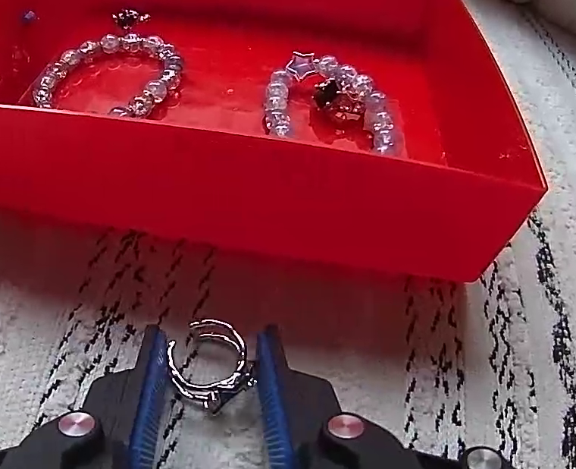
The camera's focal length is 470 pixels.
* **small dark charm pixel:** (x=129, y=17)
* **range to the spot at pixel (x=346, y=40) (inches):** 9.8
* **the red tray near (x=211, y=206) camera distance (inches):** 5.2
* **point-to-point distance the spot at pixel (x=261, y=143)–the spot at pixel (x=132, y=212) (inches):** 2.1
